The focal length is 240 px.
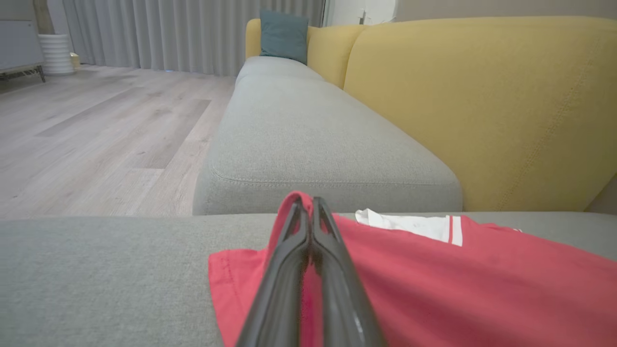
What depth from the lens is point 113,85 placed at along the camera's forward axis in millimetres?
2079

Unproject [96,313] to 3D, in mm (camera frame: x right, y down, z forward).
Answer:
(-144, 88, 153)

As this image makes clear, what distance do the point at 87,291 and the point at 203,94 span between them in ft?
7.651

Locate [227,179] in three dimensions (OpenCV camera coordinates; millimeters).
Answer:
(-138, -8, 401)

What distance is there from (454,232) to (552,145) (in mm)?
338

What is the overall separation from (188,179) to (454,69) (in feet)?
3.219

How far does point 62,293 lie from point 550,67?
0.713m

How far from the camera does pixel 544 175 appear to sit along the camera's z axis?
443mm

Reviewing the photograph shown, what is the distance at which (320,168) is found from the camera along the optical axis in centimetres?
43.8

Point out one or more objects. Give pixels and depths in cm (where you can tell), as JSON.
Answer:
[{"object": "red cloth", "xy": [434, 279]}, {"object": "yellow backrest", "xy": [482, 105], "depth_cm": 51.2}, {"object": "teal cushion", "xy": [283, 36], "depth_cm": 222.5}]

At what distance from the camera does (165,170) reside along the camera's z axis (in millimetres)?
988

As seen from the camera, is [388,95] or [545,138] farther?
[388,95]

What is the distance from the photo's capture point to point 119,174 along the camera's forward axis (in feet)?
3.016

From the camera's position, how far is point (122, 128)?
130.6cm

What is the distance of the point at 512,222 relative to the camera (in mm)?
334

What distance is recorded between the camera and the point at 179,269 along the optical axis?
7.62 inches

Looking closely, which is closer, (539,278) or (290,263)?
(290,263)
